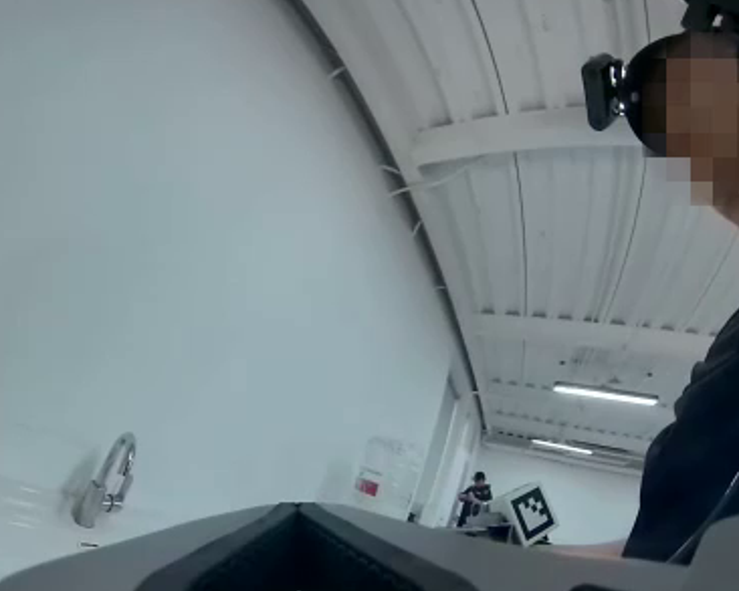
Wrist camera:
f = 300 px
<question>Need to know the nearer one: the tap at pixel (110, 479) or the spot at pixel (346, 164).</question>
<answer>the tap at pixel (110, 479)</answer>
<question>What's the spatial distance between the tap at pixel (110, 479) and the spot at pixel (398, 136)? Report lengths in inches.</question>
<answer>roughly 75.1 in</answer>
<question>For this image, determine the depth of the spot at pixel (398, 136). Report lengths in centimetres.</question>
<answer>roughly 163.5 cm</answer>
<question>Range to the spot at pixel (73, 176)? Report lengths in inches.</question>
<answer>roughly 19.3 in</answer>
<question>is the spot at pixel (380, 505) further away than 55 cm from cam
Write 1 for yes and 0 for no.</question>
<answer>1</answer>
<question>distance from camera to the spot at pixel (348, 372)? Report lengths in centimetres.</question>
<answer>roughly 149.5 cm</answer>
